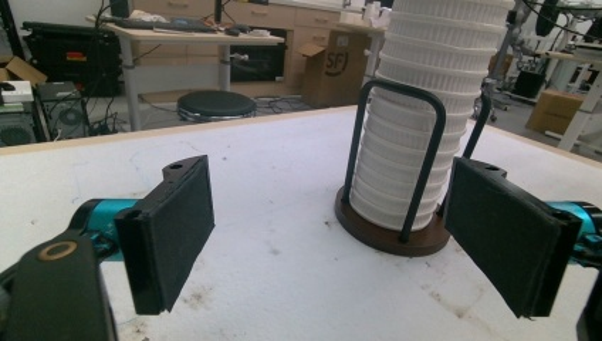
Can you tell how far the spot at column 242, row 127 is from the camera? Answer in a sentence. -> In camera coordinates, the spot at column 242, row 127 has a depth of 455 mm.
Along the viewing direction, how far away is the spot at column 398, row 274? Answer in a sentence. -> The camera depth at the spot at column 398, row 274 is 230 mm.
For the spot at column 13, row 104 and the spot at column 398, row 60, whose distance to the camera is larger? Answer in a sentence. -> Between the spot at column 398, row 60 and the spot at column 13, row 104, the one that lies farther from the camera is the spot at column 13, row 104.
